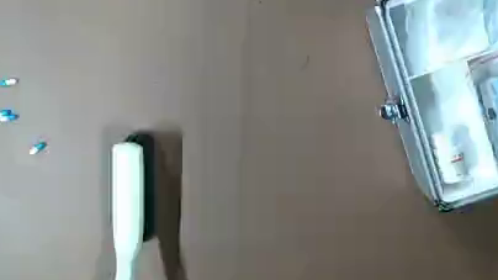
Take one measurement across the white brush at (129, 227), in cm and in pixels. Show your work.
True size: about 4.0 cm
Endpoints: (112, 227), (142, 227)
Size in the image = 142 - 112 = 30 px
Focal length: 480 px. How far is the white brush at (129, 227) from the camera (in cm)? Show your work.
Distance from the camera = focal length * true size / size in the image = 480 * 4.0 / 30 = 64.0 cm
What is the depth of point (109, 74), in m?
0.630
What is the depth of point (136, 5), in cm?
61.9
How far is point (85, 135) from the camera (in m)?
0.639
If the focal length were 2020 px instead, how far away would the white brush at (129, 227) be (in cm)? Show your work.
Distance from the camera = focal length * true size / size in the image = 2020 * 4.0 / 30 = 269.3 cm
